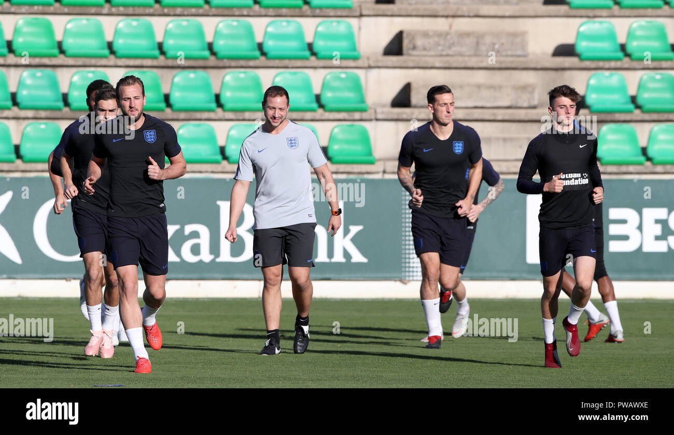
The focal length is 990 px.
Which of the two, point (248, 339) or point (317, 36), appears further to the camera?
point (317, 36)

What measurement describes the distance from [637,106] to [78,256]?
11018mm

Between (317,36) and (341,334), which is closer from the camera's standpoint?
(341,334)

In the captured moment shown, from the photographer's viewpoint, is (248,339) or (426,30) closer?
(248,339)

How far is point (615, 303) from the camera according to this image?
10.7 meters

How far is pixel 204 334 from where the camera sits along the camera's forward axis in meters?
11.0

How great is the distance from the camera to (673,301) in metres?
15.6

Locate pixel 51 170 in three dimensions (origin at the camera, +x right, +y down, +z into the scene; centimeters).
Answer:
(-280, -46, 971)

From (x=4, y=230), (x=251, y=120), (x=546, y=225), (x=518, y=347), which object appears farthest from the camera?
(x=251, y=120)

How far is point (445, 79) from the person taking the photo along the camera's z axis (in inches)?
758

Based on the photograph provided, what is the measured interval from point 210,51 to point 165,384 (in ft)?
45.4

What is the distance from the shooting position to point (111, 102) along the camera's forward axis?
8609mm

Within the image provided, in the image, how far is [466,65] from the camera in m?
19.2

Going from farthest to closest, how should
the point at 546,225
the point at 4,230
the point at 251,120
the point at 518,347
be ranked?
the point at 251,120, the point at 4,230, the point at 518,347, the point at 546,225

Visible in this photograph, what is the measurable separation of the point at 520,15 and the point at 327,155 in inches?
212

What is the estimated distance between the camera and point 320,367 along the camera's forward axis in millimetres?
8219

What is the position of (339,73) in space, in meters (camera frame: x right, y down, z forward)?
(0.04, -2.76, 19.03)

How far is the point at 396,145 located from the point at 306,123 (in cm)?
174

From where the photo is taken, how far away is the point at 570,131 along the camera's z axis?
8211 millimetres

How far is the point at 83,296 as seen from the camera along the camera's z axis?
10031 millimetres

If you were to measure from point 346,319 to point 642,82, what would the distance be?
9572 mm

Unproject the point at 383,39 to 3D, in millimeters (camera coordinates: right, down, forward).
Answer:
(955, -3624, 20156)

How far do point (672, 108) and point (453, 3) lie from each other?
16.5ft
